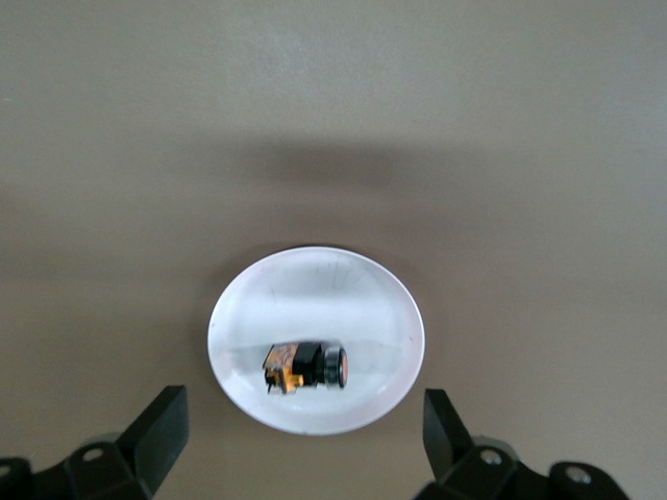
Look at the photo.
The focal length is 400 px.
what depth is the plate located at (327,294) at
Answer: 34.6cm
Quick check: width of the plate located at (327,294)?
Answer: 18.4cm
